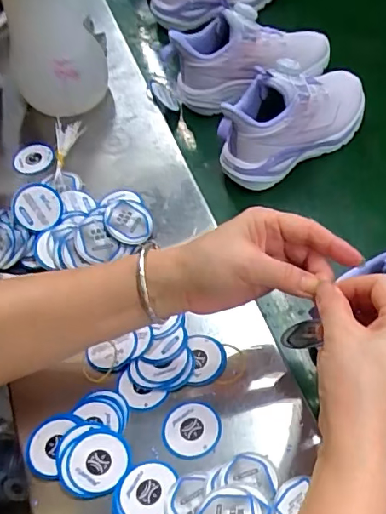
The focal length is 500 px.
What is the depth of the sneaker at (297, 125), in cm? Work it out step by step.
Edge pixels: (218, 129), (358, 129)
True size parallel to the image plane: about 16.0 cm
Size in the image = 358 - 218 = 140 px
Distance = focal length * true size / size in the image = 500 * 16.0 / 140 = 57.1 cm
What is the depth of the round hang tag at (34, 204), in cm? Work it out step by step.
Edge pixels: (11, 207), (63, 207)
True size parallel to the image plane: about 5.3 cm
Size in the image = 63 - 11 = 52 px
Distance = focal length * true size / size in the image = 500 * 5.3 / 52 = 51.0 cm
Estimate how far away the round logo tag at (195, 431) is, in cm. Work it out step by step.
Edge pixels: (161, 432), (222, 431)
True size parallel to the image plane: about 5.2 cm
Size in the image = sqrt((222 - 161)^2 + (432 - 431)^2) = 61 px
Distance = focal length * true size / size in the image = 500 * 5.2 / 61 = 42.6 cm
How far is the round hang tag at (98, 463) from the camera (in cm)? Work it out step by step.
Edge pixels: (60, 463), (130, 463)
True size parallel to the image plane: about 5.6 cm
Size in the image = 130 - 60 = 70 px
Distance = focal length * true size / size in the image = 500 * 5.6 / 70 = 40.0 cm
